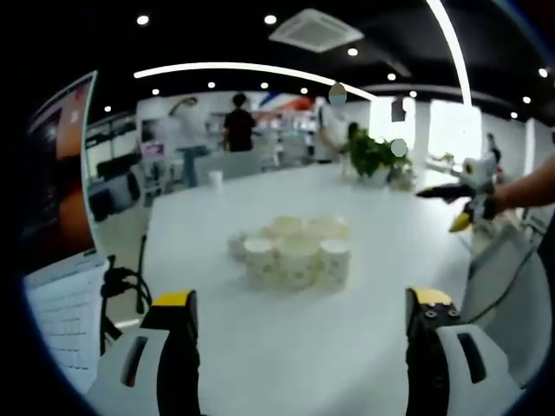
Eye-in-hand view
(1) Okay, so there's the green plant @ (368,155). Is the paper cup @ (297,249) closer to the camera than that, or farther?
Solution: Closer.
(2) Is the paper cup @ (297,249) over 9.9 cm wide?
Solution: No.
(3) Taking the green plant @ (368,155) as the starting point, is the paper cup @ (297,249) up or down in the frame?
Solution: Down.
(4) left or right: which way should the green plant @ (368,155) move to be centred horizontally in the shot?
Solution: Left.
